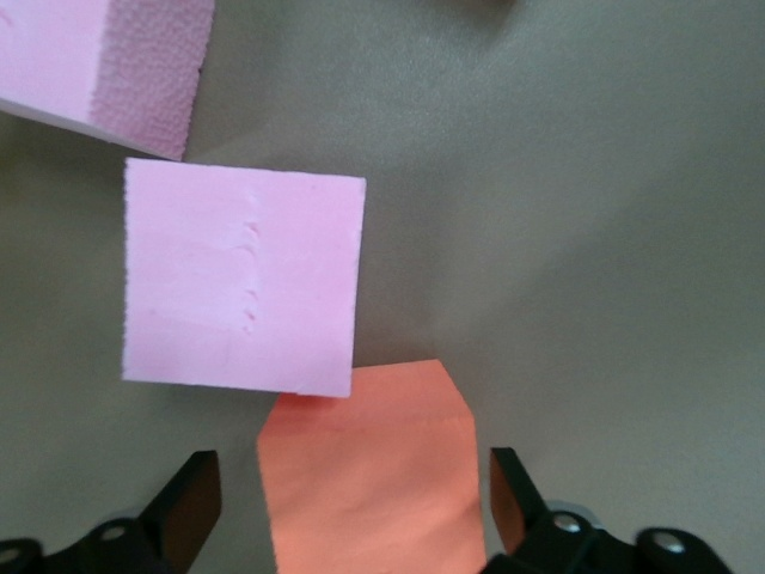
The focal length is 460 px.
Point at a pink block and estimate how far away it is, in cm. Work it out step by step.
Position in the image: (242, 284)
Edge pixels: (126, 269), (356, 287)
Span in pixels = √((356 - 126)² + (287 - 269)²) = 231 px
Actual span ≈ 6.1 cm
Distance = focal length × actual span / span in pixels = 460 × 6.1 / 231 = 12.1 cm
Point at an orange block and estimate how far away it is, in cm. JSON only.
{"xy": [372, 468], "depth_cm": 12.8}
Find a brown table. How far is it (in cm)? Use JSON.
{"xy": [574, 239], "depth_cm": 18.5}
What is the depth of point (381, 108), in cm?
17.6
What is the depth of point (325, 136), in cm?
17.6
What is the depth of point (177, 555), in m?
0.12
